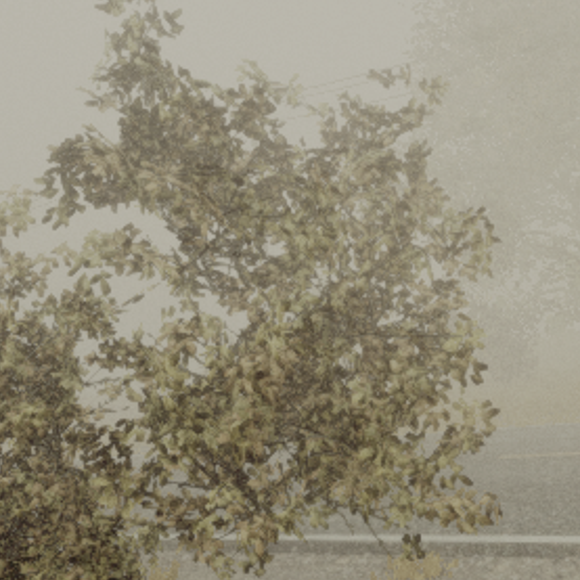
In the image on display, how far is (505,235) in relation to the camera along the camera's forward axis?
18.7 metres

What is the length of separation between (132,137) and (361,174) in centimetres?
213

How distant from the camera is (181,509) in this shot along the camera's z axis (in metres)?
5.83

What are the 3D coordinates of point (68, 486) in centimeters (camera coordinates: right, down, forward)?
(-176, 154, 576)

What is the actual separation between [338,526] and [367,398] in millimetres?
4718

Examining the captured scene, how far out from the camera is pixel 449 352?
5773mm

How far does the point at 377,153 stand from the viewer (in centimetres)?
652

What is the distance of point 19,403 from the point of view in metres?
5.37

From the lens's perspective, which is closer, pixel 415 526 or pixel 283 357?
pixel 283 357

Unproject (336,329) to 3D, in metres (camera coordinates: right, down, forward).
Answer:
(0.50, 0.37, 6.96)

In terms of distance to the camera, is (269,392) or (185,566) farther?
(185,566)

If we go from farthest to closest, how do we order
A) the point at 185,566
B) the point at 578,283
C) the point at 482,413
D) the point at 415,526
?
the point at 578,283
the point at 185,566
the point at 415,526
the point at 482,413

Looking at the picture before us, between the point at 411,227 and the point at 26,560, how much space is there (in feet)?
15.0

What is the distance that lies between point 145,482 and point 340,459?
65.9 inches

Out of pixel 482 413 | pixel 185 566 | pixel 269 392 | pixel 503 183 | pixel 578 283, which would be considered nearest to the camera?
pixel 269 392

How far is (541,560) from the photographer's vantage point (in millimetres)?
7310

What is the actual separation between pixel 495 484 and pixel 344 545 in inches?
99.1

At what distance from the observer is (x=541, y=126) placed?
62.9 ft

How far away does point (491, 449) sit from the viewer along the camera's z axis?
12.3 metres

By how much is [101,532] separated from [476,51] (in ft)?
56.2

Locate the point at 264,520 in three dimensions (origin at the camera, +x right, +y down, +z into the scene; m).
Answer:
(-0.17, 1.71, 5.32)

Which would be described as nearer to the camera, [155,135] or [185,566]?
[155,135]

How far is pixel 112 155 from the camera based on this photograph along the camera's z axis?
538 centimetres
